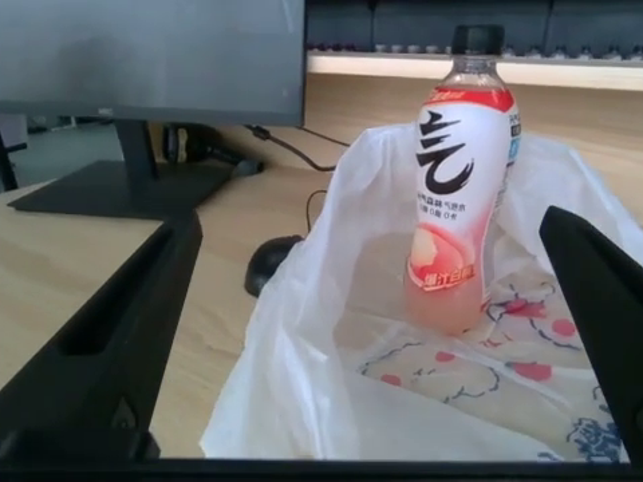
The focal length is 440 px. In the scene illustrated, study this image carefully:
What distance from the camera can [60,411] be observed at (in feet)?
0.22

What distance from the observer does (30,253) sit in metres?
0.48

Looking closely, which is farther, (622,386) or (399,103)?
(399,103)

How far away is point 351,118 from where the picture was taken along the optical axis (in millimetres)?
611

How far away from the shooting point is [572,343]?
0.31 metres

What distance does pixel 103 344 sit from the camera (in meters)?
0.09

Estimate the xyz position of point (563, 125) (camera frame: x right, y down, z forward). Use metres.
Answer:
(0.278, -0.133, 0.487)

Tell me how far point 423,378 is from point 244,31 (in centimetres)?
42.3

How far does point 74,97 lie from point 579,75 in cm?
58.5

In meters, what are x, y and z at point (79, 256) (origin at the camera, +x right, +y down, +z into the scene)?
(-0.252, 0.016, 0.471)

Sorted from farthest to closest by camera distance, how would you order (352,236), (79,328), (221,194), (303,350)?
(221,194) → (352,236) → (303,350) → (79,328)

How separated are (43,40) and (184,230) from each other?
0.61m

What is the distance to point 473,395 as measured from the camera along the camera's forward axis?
271 mm

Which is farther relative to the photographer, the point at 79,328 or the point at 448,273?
the point at 448,273

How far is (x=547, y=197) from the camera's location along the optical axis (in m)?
0.32

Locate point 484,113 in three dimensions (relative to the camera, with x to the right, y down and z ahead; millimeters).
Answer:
(95, -75, 251)

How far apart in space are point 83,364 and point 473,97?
0.24 metres

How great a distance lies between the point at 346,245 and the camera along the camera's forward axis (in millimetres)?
331

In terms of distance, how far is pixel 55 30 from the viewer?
561 millimetres

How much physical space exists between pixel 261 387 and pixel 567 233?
0.17m

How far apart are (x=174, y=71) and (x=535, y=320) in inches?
18.86

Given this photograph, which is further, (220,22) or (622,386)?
(220,22)

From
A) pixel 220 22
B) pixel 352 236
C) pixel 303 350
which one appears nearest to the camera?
pixel 303 350
